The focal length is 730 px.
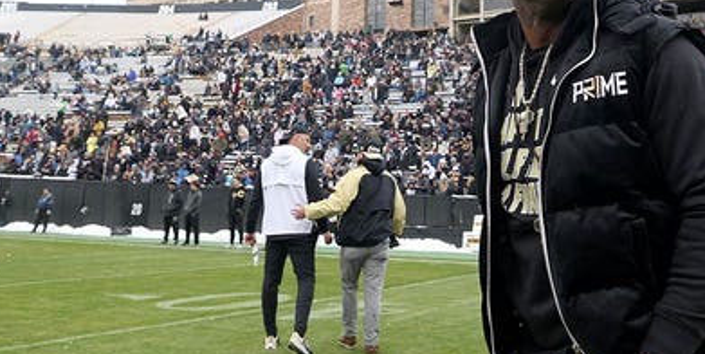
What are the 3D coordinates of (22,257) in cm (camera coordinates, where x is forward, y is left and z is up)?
(1525, 707, -172)

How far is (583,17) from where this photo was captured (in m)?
2.00

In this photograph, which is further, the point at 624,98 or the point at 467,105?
the point at 467,105

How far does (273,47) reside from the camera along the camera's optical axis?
4404 centimetres

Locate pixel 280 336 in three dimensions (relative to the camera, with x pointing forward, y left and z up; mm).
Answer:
(7507, 749, -1648)

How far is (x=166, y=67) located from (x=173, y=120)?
12.2 metres

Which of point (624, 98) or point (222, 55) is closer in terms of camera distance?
point (624, 98)

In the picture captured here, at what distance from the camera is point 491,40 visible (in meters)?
2.42

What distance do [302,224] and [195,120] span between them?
2619 centimetres

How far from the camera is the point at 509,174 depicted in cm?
217

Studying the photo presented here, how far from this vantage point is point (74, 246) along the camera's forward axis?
18.6m

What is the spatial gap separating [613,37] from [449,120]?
2603cm

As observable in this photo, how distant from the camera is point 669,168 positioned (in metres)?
1.75

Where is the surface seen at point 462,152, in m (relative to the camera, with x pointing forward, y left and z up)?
(24.05, -3.60, 0.81)

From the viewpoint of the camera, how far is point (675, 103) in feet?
5.75

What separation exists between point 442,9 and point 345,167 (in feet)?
113

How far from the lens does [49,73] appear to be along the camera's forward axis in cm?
4508

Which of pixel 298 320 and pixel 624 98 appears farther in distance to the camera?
pixel 298 320

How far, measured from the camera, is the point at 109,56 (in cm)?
4819

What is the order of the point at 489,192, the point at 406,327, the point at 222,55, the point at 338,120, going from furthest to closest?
1. the point at 222,55
2. the point at 338,120
3. the point at 406,327
4. the point at 489,192

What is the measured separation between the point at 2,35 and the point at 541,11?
57.4 metres

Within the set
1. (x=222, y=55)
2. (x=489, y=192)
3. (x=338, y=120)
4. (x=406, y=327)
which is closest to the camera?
(x=489, y=192)

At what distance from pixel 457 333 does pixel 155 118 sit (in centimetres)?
2801
